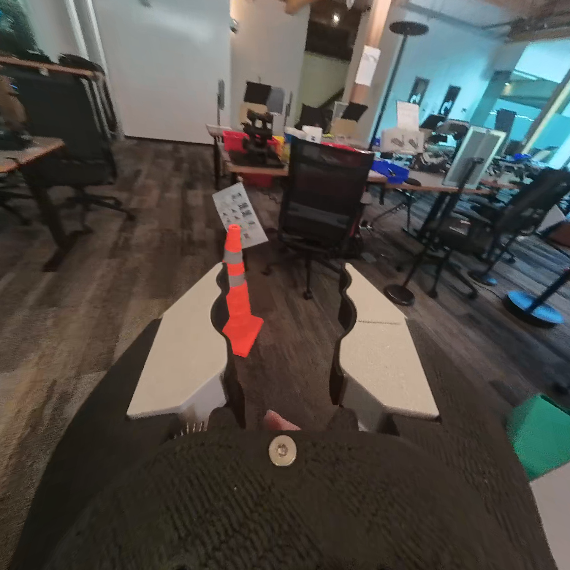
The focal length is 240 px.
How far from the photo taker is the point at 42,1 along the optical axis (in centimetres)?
346.5

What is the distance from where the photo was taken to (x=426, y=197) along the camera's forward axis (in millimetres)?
4699

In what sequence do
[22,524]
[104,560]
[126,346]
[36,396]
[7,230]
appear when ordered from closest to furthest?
[104,560] < [22,524] < [36,396] < [126,346] < [7,230]

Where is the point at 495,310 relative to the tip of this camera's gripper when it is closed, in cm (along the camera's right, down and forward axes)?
(177.2, 22.5, 185.8)

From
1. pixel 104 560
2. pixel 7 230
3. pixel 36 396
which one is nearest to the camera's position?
pixel 104 560

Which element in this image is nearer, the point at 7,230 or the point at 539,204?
the point at 7,230

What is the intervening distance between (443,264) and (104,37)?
6.353m

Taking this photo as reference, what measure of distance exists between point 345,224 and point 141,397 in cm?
159.4

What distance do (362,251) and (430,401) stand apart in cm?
258.7

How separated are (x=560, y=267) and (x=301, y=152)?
368.0cm

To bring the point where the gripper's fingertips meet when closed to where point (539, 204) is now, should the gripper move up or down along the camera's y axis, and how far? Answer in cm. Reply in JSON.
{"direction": "up", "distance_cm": 79.8}

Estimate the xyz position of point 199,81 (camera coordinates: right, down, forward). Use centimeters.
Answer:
(-171.0, -405.0, 475.9)

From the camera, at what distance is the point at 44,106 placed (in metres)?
1.888

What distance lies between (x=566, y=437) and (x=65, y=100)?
3.699 m

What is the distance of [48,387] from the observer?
41.96 inches

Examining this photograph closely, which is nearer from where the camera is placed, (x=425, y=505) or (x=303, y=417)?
(x=425, y=505)

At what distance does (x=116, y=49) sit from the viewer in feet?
13.796

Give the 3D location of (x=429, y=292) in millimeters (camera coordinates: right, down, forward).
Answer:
(1252, 66, 2073)

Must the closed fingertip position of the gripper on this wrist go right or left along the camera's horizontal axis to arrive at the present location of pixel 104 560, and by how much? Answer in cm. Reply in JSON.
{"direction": "left", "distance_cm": 2.8}

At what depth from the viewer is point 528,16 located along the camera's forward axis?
496.6 cm

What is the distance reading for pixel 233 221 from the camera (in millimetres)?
1743

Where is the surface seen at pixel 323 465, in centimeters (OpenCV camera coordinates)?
(0.8, 3.6, 4.8)

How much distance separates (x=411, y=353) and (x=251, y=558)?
0.209 feet

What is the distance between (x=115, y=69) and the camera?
4346mm

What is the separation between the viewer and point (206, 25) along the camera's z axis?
4.341 metres

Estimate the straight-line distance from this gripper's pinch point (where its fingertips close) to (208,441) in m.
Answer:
0.113

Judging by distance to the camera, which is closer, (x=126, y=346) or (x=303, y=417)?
(x=303, y=417)
